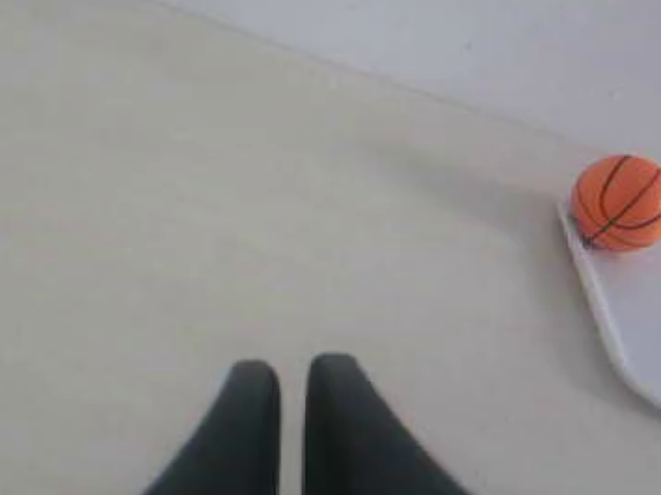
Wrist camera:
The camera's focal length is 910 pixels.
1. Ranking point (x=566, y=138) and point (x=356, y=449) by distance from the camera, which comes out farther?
point (x=566, y=138)
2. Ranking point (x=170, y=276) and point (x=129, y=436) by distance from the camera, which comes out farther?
point (x=170, y=276)
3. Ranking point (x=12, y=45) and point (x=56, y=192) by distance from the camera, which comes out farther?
point (x=12, y=45)
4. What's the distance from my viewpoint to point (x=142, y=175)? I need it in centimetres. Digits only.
47.7
